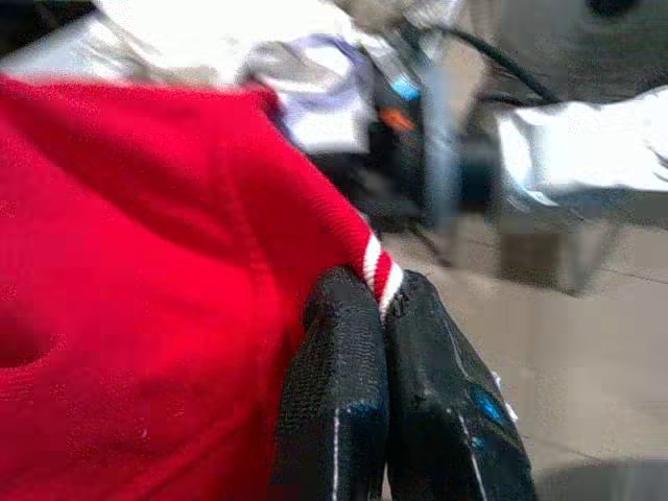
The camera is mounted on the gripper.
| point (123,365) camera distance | 9.1 cm |
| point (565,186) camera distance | 20.8 cm |
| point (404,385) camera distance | 6.2 cm |
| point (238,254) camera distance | 11.1 cm |
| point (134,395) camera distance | 8.8 cm |
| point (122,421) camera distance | 8.6 cm |
